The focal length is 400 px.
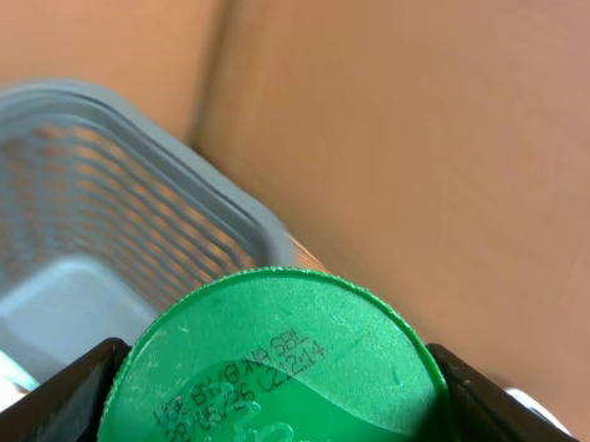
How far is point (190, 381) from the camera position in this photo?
0.220 ft

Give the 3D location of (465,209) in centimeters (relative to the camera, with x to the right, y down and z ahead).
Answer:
(22.0, -1.5, 53.7)

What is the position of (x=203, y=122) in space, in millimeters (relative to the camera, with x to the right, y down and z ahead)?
(-172, -184, 743)

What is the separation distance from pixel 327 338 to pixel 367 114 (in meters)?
0.51

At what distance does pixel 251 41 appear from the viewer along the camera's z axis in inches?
23.49

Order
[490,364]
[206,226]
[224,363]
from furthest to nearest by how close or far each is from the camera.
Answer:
[490,364] > [206,226] > [224,363]

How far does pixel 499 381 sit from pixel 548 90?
45.2 centimetres

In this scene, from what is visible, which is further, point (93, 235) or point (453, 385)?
point (93, 235)

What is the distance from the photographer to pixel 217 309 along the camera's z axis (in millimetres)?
72

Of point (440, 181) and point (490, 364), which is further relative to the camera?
point (490, 364)

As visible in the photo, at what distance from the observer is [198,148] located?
0.79 meters

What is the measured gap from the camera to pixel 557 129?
438 mm

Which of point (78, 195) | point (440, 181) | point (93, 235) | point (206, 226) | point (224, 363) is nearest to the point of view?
point (224, 363)

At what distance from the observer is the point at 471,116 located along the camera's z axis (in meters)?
0.47

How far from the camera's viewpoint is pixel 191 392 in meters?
0.07

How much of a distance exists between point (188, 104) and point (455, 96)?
0.44 m

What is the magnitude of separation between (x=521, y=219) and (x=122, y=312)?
0.51 m

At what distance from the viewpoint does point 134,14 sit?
487 millimetres

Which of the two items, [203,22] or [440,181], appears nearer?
[440,181]

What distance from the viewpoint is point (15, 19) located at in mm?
380

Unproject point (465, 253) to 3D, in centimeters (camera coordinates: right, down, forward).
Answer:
(23.4, 4.6, 57.1)

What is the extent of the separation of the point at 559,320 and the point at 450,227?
0.18 metres
